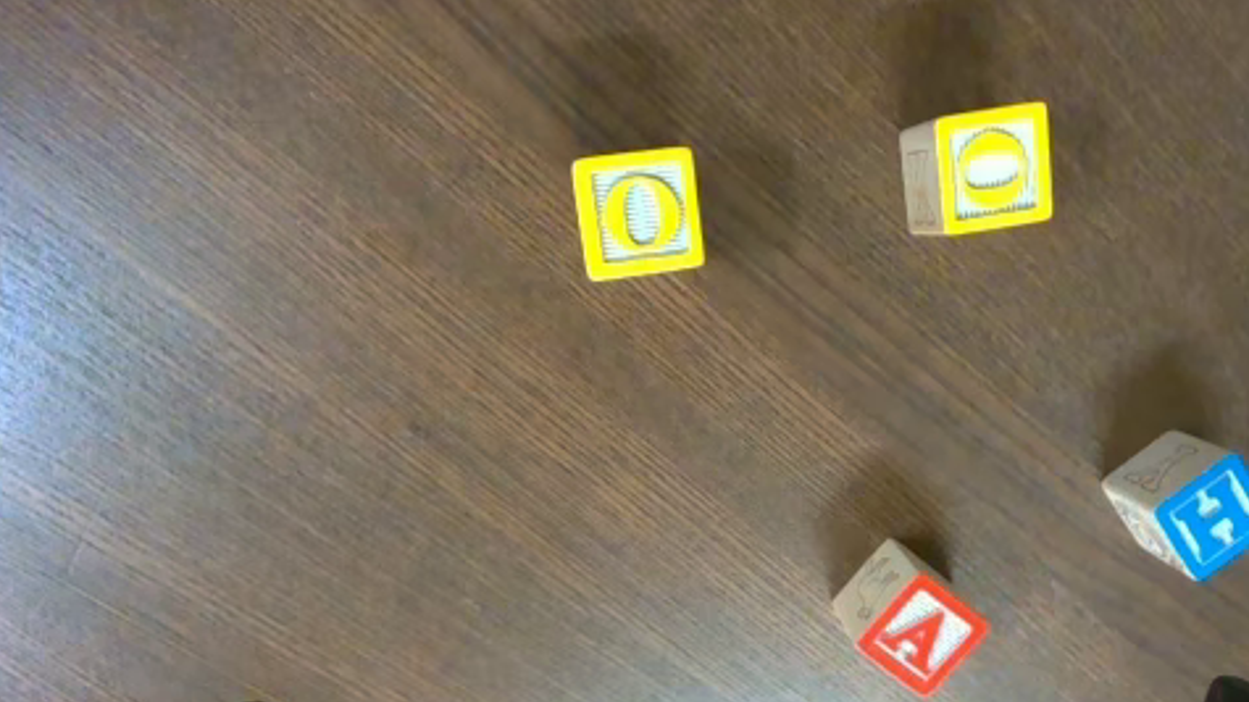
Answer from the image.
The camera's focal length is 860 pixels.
- Could you tell me the width of the block at <976, 153>? Roughly is fine.
- about 4 centimeters
- How much distance separates the camera from the block at <976, 153>? Roughly is fine.
- about 22 centimeters
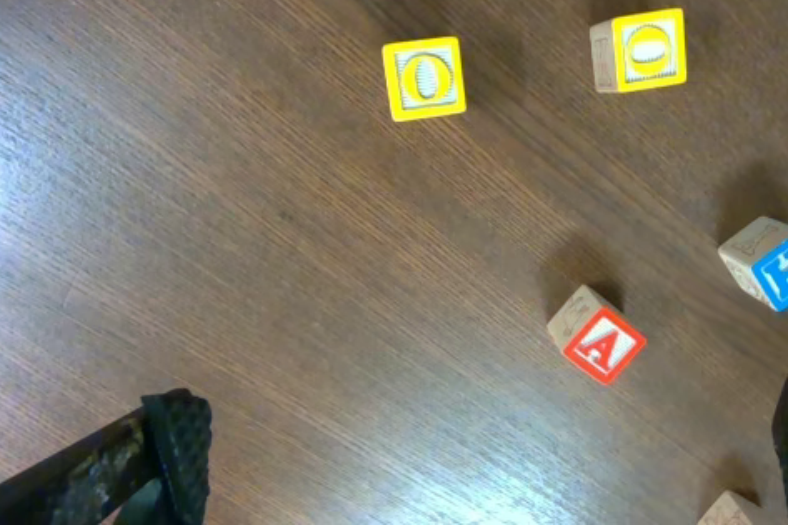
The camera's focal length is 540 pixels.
- How much distance separates the camera from the block at <638, 40>? Roughly is fine.
- about 22 centimeters
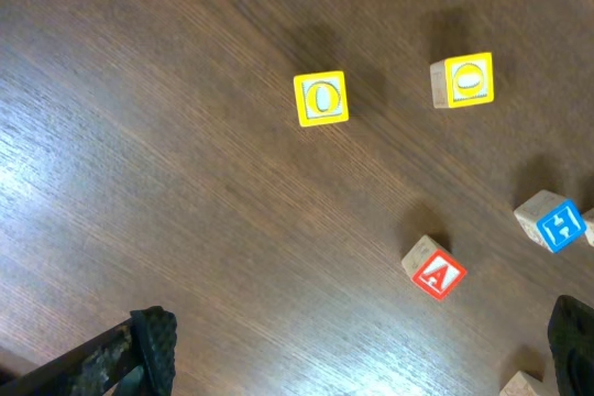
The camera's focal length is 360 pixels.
- How much distance separates the camera from the block at <462, 75>? Roughly is fine.
- about 22 centimeters
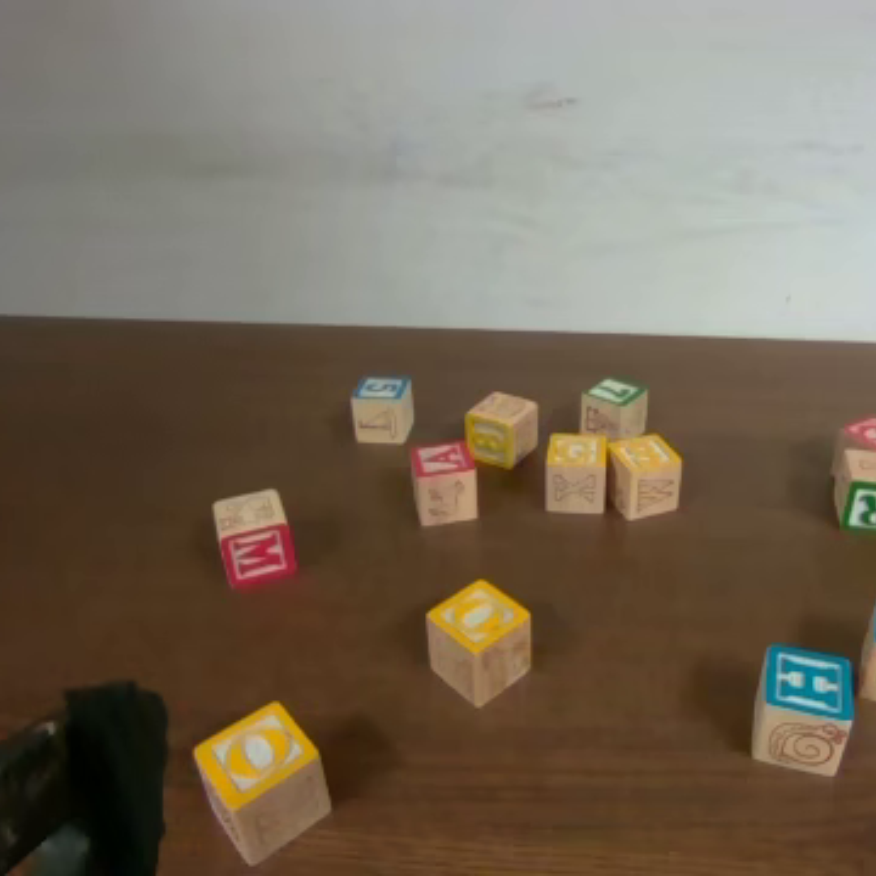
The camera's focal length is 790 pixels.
- How much distance separates the camera from the block at <256, 762>? Roughly is fine.
- about 25 centimeters
